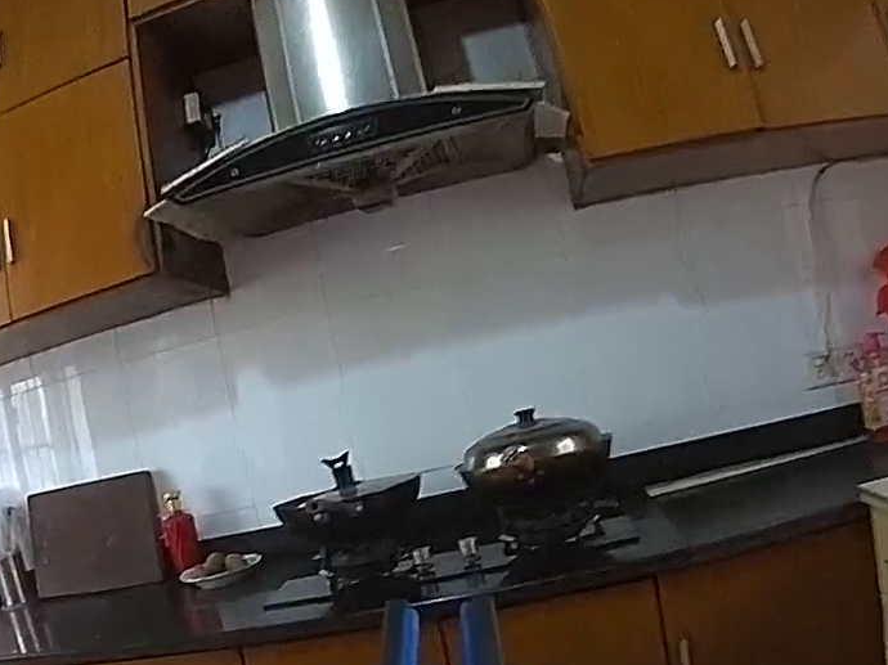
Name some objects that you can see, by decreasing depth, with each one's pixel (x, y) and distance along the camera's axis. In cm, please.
dark cutting board: [102, 535], 188.4 cm
red plastic bottle: [183, 549], 183.3 cm
black gas stove: [511, 549], 146.6 cm
black wok: [353, 512], 146.1 cm
silver lidded pot: [536, 461], 144.0 cm

